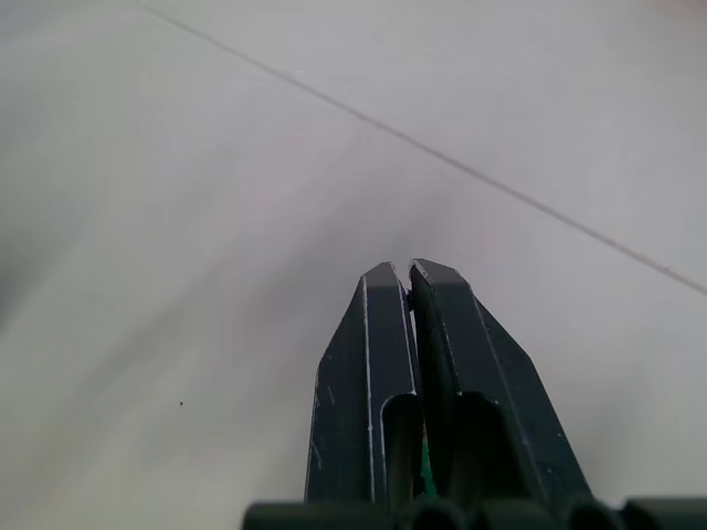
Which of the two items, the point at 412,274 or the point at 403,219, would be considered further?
the point at 403,219

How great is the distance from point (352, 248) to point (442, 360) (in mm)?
109

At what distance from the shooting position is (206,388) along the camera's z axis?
0.14 meters

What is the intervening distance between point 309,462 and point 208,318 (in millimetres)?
103

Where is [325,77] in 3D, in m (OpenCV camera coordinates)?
(-0.016, -0.103, 0.243)

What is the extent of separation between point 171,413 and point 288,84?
17.9 cm

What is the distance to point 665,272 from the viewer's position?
6.90 inches

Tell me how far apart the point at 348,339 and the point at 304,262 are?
99 millimetres

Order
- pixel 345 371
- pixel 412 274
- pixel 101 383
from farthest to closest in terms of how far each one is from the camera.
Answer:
pixel 101 383
pixel 412 274
pixel 345 371

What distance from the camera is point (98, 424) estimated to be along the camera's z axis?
12.7 cm

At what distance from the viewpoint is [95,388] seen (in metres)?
0.14

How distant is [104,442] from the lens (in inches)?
4.88

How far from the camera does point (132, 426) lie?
0.13 meters

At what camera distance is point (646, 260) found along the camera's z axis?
17.9 centimetres

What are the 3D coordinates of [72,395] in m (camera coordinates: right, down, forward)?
(-0.087, 0.042, 0.133)

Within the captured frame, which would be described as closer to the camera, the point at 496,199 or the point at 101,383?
the point at 101,383

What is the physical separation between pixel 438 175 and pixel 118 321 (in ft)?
0.48

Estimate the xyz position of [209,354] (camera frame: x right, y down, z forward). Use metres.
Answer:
(-0.047, 0.031, 0.142)

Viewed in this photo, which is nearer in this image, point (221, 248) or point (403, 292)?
point (403, 292)

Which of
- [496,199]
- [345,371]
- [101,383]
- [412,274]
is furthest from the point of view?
[496,199]

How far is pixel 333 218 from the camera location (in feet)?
0.59

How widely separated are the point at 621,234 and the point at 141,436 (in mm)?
199

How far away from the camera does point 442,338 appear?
6.7cm
